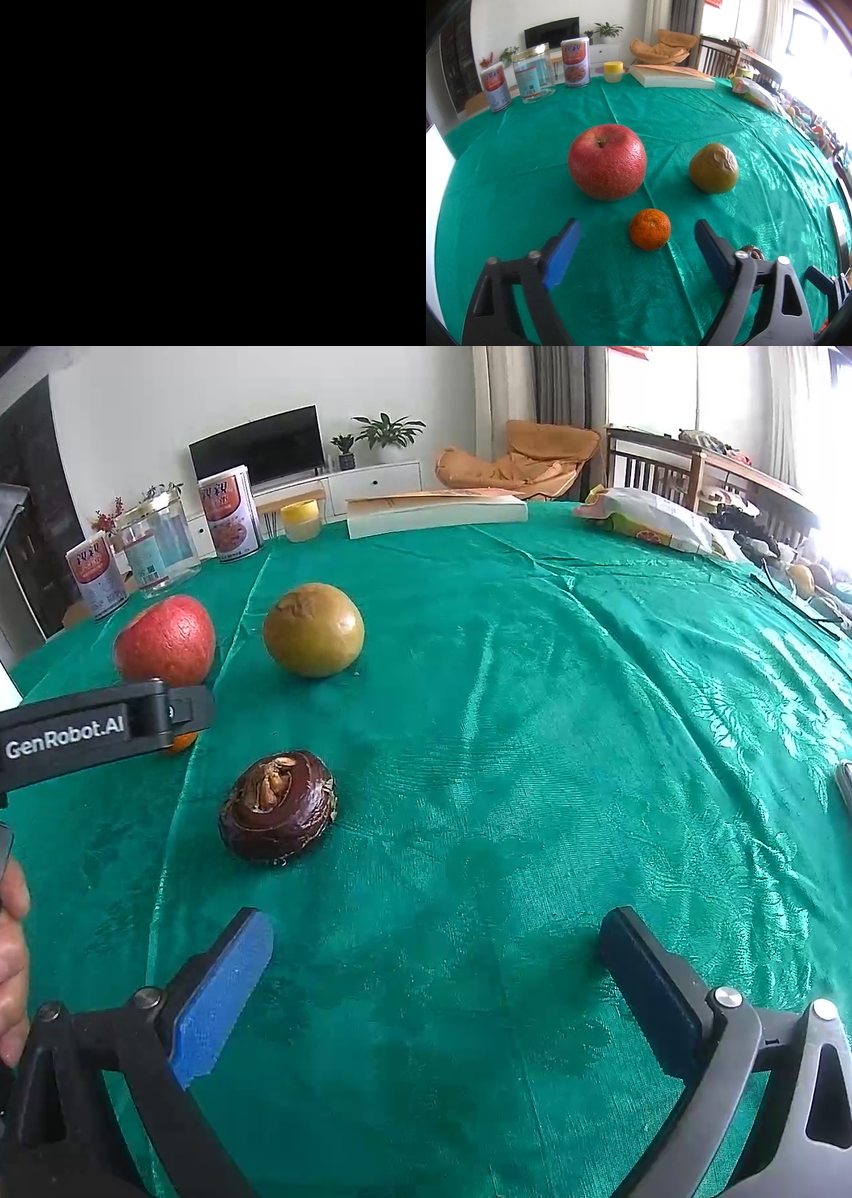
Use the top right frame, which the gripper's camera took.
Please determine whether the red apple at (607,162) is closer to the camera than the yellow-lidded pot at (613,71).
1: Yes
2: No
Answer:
1: Yes
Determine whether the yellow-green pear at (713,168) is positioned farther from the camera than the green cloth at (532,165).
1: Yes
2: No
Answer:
2: No
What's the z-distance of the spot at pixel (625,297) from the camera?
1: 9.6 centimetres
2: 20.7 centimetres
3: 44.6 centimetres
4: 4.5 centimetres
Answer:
1: 9.6 centimetres
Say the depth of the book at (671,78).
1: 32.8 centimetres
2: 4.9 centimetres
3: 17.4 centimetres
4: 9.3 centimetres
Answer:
1: 32.8 centimetres
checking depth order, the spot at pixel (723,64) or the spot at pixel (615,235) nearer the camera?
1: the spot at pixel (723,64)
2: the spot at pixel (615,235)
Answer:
2: the spot at pixel (615,235)
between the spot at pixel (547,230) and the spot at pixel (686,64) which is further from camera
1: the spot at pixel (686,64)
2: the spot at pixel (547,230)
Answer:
1: the spot at pixel (686,64)
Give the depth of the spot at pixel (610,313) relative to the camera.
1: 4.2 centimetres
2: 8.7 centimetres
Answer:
2: 8.7 centimetres
